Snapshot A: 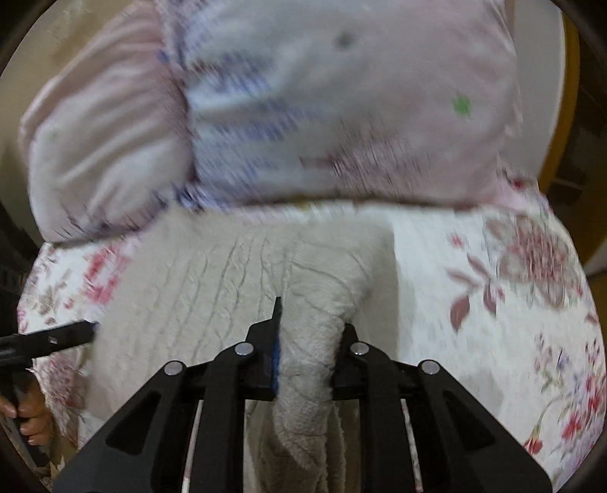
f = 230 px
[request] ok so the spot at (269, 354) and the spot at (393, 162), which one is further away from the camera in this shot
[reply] the spot at (393, 162)
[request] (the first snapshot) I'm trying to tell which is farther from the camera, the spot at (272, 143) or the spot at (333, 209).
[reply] the spot at (333, 209)
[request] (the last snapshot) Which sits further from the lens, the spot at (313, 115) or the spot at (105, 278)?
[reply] the spot at (105, 278)
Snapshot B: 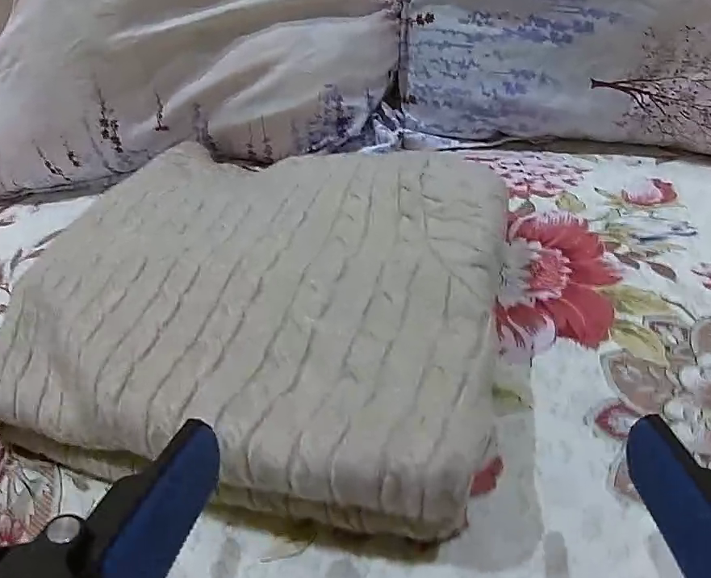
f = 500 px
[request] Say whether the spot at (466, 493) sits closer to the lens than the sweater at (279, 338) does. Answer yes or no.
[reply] yes
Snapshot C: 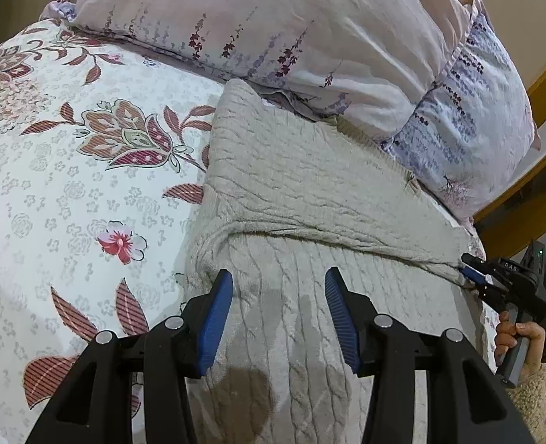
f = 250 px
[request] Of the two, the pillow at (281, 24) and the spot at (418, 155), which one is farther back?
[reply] the spot at (418, 155)
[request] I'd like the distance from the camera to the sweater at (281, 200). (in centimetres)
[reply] 18.3 cm
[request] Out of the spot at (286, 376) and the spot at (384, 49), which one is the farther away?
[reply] the spot at (384, 49)
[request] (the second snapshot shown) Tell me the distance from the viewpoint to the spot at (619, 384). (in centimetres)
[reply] 18.3 cm
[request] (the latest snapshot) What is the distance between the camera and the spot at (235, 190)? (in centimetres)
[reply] 15.9 cm
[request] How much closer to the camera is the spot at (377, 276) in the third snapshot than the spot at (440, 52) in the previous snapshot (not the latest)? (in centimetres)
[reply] 14.1 cm
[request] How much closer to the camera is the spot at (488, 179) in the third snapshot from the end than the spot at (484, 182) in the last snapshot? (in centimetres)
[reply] 22.5 cm
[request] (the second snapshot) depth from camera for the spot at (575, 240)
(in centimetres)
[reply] 26.3 cm
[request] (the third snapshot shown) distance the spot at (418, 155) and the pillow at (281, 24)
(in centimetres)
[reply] 33.4 cm
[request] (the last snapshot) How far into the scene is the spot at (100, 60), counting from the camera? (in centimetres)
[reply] 16.8 cm
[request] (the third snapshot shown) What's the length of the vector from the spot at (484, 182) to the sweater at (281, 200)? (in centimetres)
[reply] 54.4 cm
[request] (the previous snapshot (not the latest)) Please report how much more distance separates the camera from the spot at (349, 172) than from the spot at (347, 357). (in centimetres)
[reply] 10.4 cm
